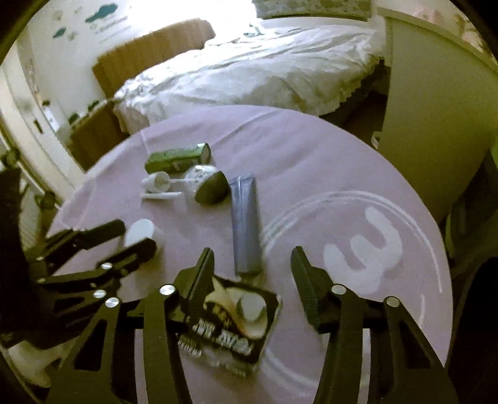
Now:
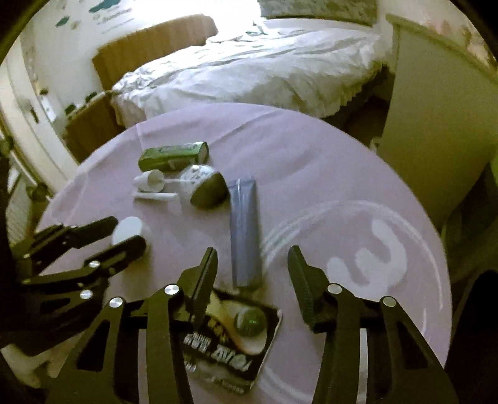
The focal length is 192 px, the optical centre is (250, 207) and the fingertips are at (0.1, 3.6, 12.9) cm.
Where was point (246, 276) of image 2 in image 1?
[247, 265]
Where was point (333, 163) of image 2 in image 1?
[330, 158]
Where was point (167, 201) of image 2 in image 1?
[173, 200]
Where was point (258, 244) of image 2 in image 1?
[257, 235]
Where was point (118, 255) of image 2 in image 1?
[129, 257]
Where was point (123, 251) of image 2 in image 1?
[133, 253]
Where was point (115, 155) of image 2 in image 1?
[121, 161]
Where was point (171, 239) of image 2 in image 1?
[178, 235]
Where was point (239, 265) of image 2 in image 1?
[240, 255]
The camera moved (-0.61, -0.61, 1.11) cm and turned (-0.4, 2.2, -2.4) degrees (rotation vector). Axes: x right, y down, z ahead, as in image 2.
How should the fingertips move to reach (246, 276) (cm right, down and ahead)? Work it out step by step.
Same point in image 1: (247, 265)
Lens distortion: too large to triangulate
Estimated depth: about 11.5 cm
Right of the camera: about -0.2 cm
Down from the camera: about 4.3 cm
Offset = (right, down, depth) - fingertips = (-0.2, 4.3, 11.5) - (0.1, 3.6, 12.9) = (-0.3, 0.7, -1.4) cm
Is that point where the fingertips would close? yes
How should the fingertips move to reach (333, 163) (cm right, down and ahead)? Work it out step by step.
Same point in image 1: (330, 158)
Lens distortion: small
With the camera's turn undone = (330, 158) rotated by (0.4, -2.2, 2.4) degrees = (324, 161)
Parallax in x = 324 - 333 = -9 px, too small to triangulate
Estimated depth: about 16.3 cm
Right of the camera: about 7.7 cm
Down from the camera: about -4.1 cm
Offset = (right, down, depth) - fingertips = (7.7, -4.1, 16.3) - (0.1, 3.6, 12.9) = (7.6, -7.7, 3.4) cm
Is that point where the fingertips would close? no
